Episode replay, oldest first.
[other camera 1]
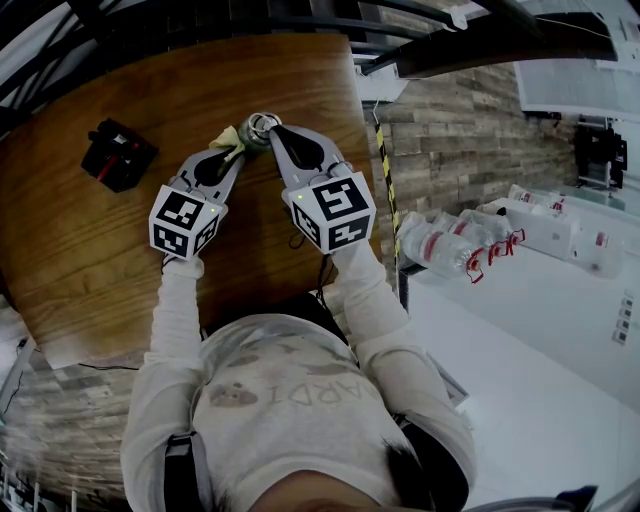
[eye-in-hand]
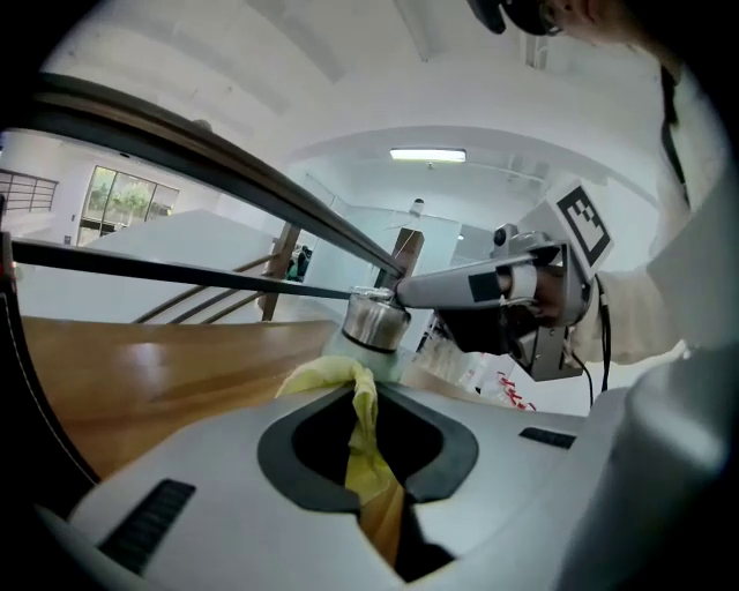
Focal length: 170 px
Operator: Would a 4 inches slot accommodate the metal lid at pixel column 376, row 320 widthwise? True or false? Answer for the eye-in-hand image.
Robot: true
